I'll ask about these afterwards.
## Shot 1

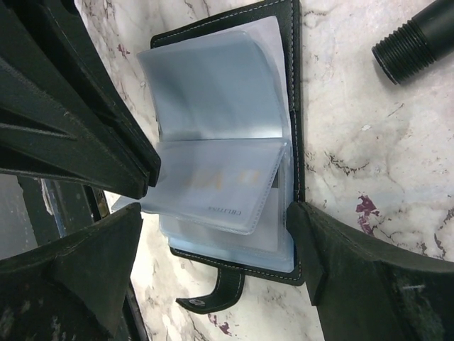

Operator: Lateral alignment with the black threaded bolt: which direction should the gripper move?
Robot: right
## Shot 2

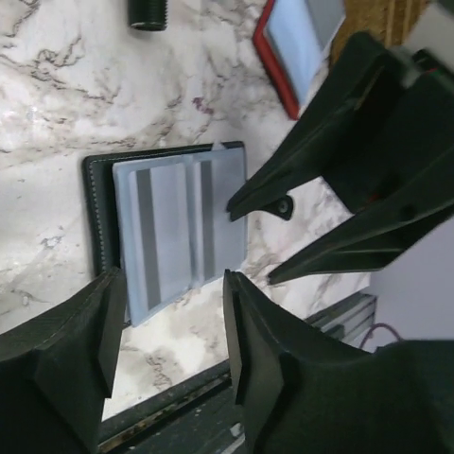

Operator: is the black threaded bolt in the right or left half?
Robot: left
